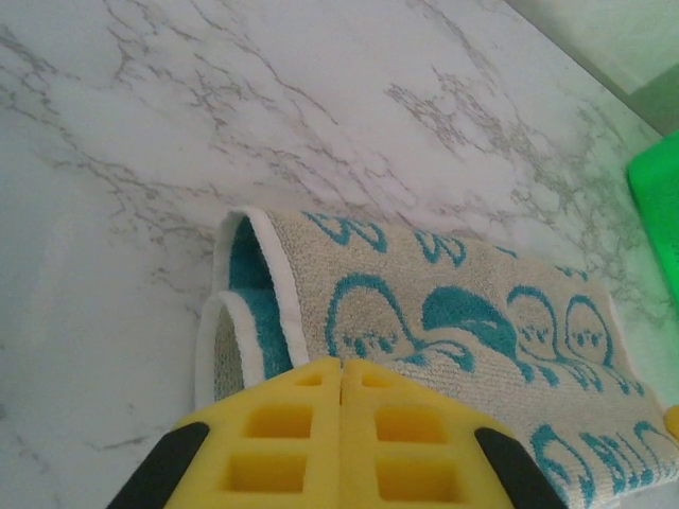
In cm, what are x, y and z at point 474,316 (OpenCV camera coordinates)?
(6.3, 2.9, 19.1)

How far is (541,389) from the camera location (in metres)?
0.167

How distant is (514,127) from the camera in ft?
1.038

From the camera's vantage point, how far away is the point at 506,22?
1.169 feet

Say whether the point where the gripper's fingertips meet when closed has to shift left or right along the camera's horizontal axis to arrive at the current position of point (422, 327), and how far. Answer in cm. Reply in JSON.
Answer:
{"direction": "right", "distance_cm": 3.3}

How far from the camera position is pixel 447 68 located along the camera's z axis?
285 millimetres

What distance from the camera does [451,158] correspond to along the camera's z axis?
262 mm

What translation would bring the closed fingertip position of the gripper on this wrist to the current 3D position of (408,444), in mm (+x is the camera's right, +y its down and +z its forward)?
(9, -1, -35)

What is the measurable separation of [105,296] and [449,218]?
183mm

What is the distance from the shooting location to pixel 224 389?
0.466 feet

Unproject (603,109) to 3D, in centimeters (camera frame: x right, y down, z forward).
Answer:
(27.9, -15.1, 43.3)

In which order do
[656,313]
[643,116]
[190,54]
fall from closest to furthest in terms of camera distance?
[190,54] → [656,313] → [643,116]

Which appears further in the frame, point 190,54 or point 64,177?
point 190,54

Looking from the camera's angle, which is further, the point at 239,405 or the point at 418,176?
the point at 418,176

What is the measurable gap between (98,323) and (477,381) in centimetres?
12.9

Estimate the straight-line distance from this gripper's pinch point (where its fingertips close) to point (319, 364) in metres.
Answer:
0.011

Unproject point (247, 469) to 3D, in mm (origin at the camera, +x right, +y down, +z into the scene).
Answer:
(-13, 32, 61)

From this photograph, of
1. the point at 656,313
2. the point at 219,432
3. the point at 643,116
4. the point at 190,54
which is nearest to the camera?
the point at 219,432

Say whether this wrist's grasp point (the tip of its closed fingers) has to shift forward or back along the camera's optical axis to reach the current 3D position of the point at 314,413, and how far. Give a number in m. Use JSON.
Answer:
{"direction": "back", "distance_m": 0.026}

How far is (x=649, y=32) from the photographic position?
0.426 m

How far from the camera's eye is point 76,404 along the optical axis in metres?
0.125

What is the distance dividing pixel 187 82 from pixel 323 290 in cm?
10.8

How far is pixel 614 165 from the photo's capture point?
41.3cm

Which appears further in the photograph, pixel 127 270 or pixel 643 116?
pixel 643 116

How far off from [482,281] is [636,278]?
261mm

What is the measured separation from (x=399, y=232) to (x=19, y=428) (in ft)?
0.475
